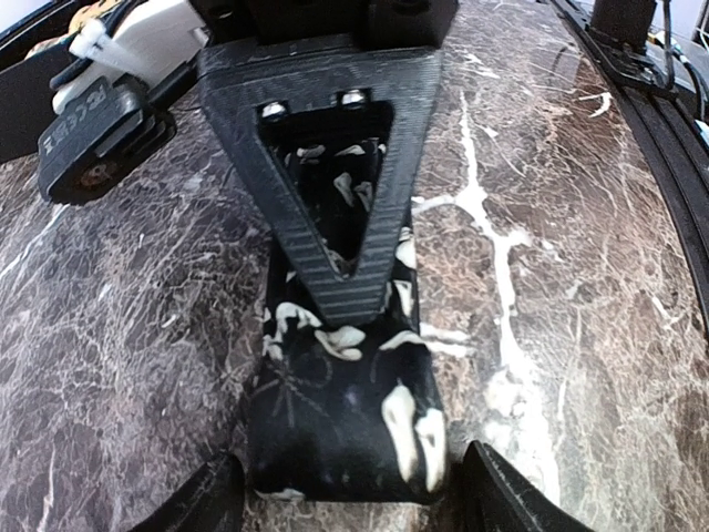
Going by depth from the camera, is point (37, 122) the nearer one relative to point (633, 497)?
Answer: no
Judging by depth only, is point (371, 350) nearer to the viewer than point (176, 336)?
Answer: yes
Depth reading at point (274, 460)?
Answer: 0.077 m
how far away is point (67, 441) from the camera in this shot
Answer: 0.103 m
